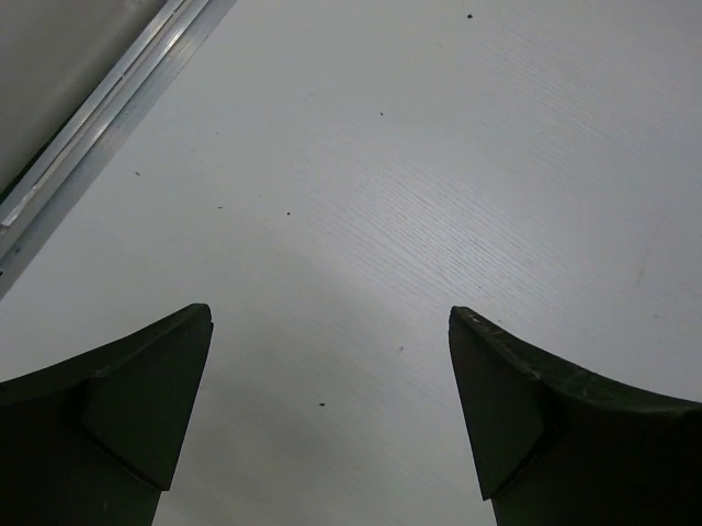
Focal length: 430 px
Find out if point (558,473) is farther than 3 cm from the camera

yep

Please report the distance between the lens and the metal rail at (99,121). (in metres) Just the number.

0.330

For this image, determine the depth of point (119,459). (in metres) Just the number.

0.092

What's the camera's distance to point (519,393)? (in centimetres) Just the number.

8.8

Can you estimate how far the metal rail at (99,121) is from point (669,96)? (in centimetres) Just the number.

44.3

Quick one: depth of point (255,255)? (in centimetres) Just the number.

31.4

